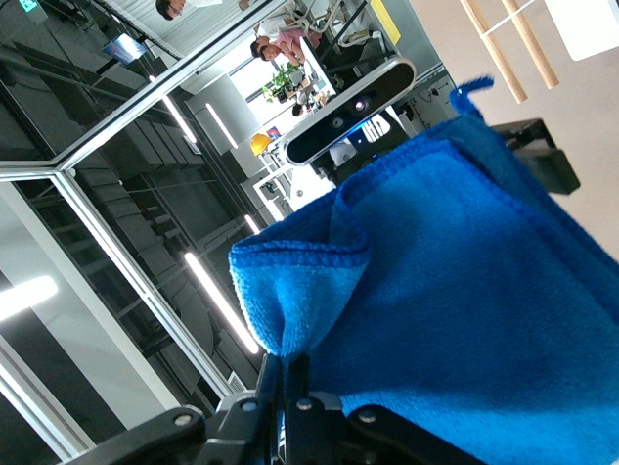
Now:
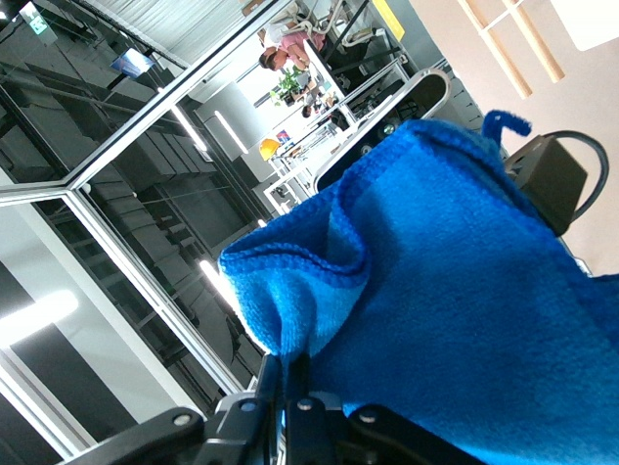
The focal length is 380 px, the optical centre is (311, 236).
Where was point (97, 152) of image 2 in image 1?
[86, 136]
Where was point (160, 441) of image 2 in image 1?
on the gripper
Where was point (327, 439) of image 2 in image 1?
on the gripper
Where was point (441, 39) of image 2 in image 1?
[440, 43]
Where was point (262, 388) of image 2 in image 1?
on the gripper
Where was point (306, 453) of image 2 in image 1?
on the gripper
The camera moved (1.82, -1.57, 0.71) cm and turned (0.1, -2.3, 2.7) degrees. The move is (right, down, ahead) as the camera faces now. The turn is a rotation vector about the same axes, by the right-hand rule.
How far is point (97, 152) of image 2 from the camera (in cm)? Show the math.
In image 1: (86, 136)
Lens distortion: small
Corrected for the turn = (86, 136) rotated by (-0.1, 2.3, -2.7) degrees = (102, 149)
Disparity in x = 102 - 97 = 5 px, too small to triangulate
Depth by eye ~ 111.1 cm
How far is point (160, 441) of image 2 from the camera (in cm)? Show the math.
In image 1: it moves with the camera, so can't triangulate
Depth by eye ~ 9.9 cm
